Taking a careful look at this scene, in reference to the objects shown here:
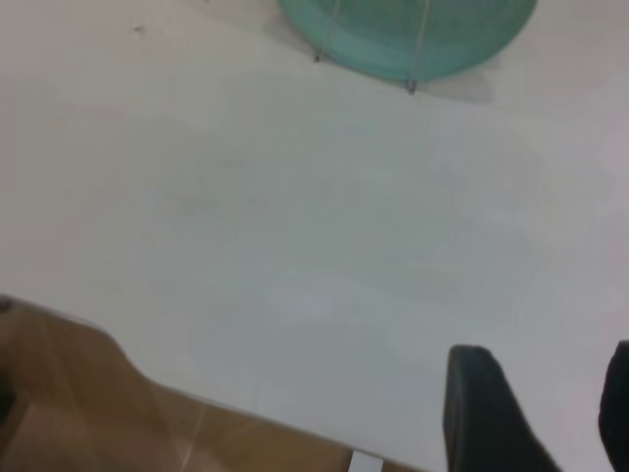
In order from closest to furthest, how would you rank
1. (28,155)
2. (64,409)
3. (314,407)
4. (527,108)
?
(314,407), (28,155), (527,108), (64,409)

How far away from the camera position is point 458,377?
11.3cm

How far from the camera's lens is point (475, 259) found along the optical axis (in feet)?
1.490

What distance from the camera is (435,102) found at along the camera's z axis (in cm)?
50.7

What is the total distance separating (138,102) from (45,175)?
92mm

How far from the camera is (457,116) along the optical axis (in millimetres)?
503

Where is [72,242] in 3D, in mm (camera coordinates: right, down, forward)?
(-170, 1, 432)

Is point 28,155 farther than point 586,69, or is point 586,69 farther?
point 586,69

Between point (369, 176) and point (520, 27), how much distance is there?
6.39 inches

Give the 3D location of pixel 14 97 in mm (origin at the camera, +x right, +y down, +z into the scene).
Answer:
(-232, -113, 474)

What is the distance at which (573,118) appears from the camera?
51.2 centimetres

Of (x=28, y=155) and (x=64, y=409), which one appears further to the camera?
(x=64, y=409)

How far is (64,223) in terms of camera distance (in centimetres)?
43.8

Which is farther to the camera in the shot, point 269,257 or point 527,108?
point 527,108

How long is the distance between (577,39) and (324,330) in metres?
0.360

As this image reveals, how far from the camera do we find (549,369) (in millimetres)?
426

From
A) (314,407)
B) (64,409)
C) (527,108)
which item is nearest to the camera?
(314,407)

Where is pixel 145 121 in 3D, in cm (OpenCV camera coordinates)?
(-12.9, -9.5, 47.6)

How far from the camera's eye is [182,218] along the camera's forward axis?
0.446 m

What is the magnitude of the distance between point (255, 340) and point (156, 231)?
110 mm

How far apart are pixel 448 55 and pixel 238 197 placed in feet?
0.678

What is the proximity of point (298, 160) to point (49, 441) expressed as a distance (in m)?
0.878

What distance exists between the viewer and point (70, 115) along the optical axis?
1.550 ft
